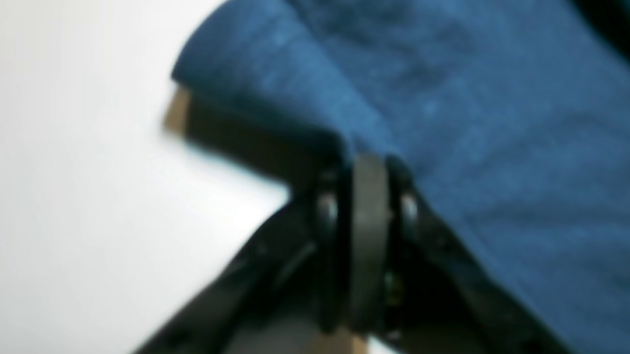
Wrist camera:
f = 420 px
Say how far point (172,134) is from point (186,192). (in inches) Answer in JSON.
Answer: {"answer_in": 0.7}
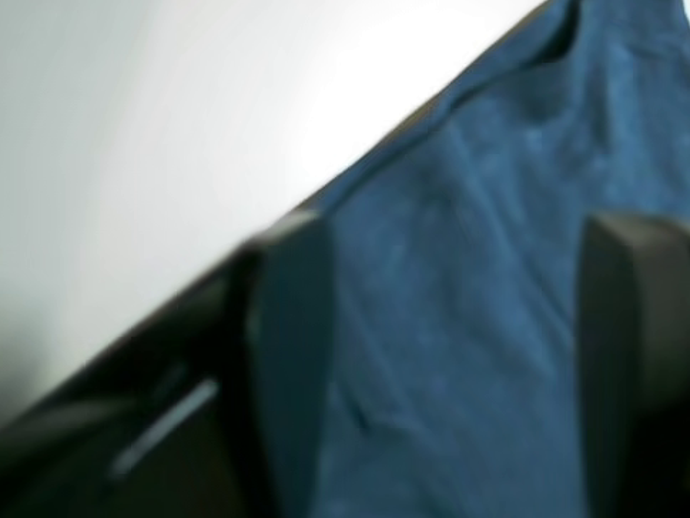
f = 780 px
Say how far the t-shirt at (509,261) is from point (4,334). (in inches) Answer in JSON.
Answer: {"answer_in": 5.4}
